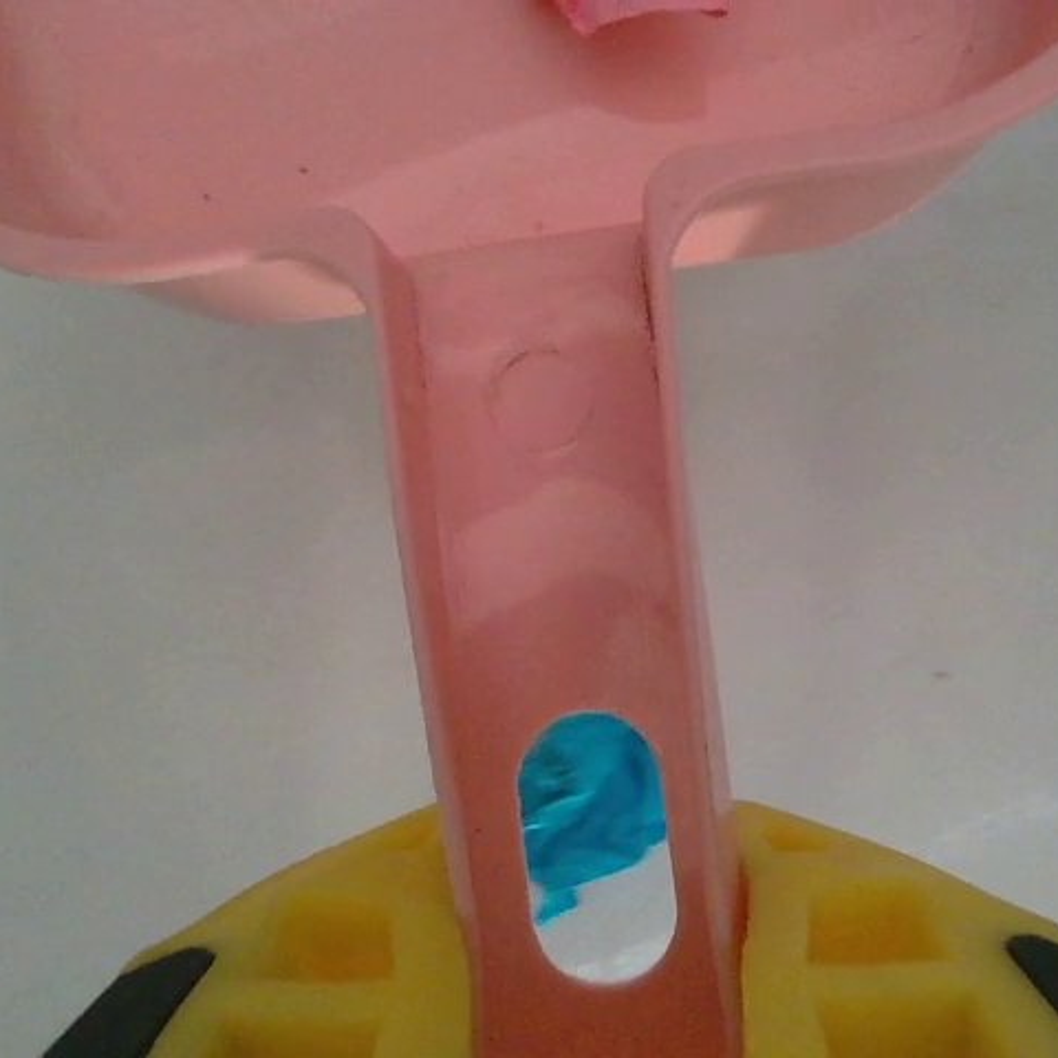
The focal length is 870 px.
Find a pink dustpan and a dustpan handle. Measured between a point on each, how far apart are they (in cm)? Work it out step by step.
Pink dustpan: at (490, 175), depth ≈ 10.9 cm
Dustpan handle: at (530, 353), depth ≈ 7.9 cm
Gap across the image ≈ 2.9 cm
Depth gap = 10.9 − 7.9 = 3.0 cm
Distance = √(gap across the image² + depth gap²) = √(2.9² + 3.0²) = 4.2 cm
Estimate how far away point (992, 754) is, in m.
0.215
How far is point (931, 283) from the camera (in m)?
0.223
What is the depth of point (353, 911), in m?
0.070
